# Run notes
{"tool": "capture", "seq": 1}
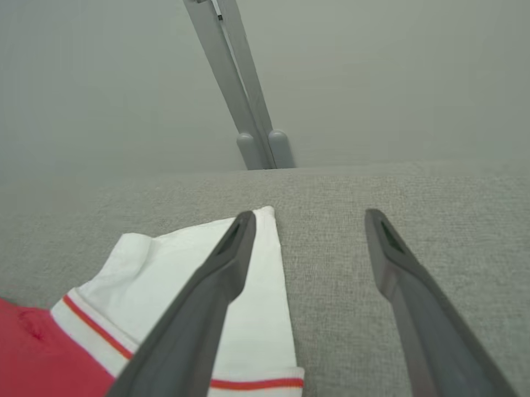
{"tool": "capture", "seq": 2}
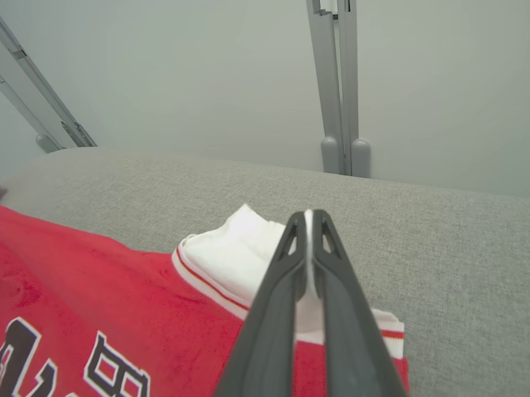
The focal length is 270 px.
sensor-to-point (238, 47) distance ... 52.3 cm.
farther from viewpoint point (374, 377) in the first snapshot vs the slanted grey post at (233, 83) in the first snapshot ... The slanted grey post at (233, 83) in the first snapshot.
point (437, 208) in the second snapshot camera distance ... 24.7 cm.
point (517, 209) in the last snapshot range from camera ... 22.8 cm.
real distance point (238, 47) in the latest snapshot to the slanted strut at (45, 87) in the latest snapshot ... 72.7 cm.
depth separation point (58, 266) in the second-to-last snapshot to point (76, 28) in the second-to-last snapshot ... 24.2 cm.
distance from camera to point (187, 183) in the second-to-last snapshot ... 29.6 cm.
